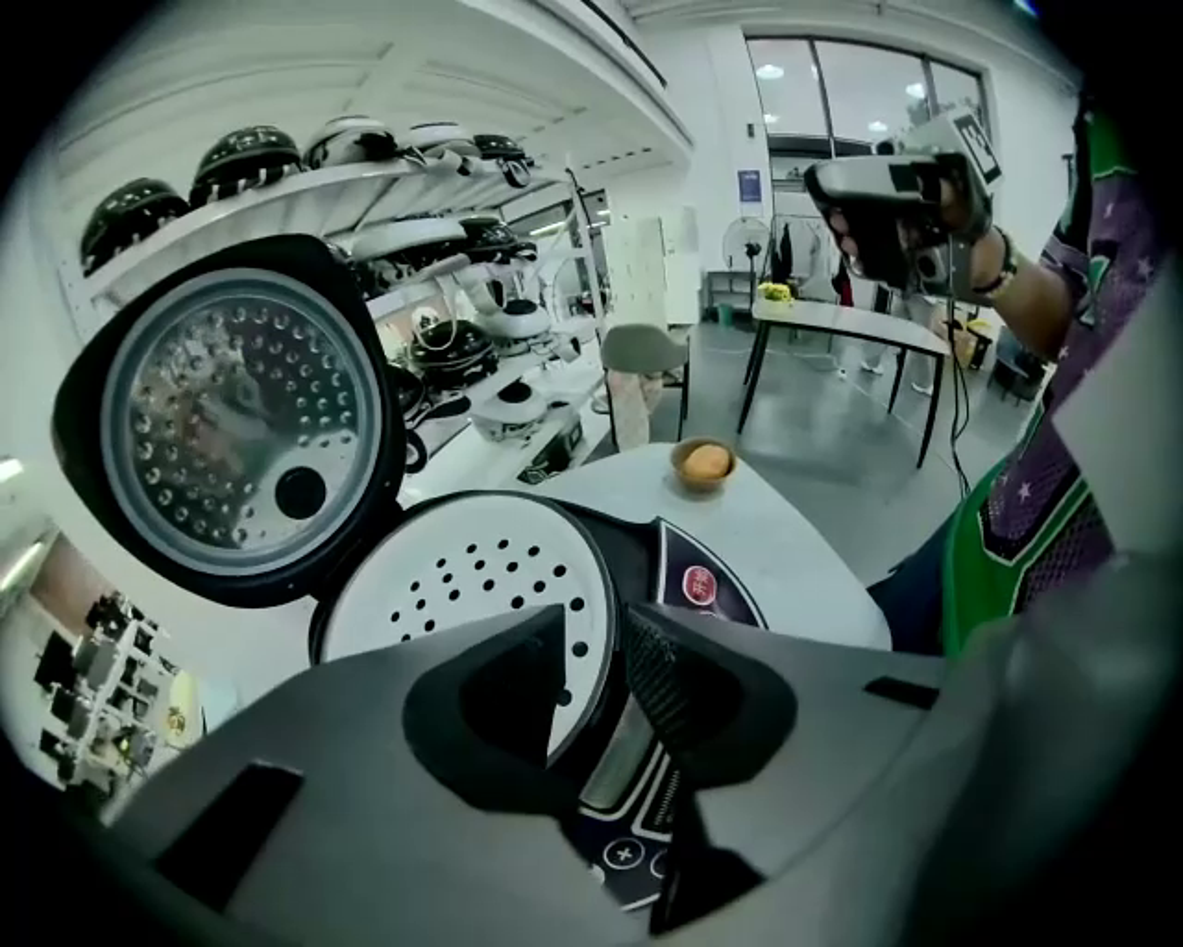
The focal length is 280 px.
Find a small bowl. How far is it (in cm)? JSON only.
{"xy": [684, 448], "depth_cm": 50.3}
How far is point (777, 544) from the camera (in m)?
0.380
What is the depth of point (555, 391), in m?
1.818
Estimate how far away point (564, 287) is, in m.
4.785
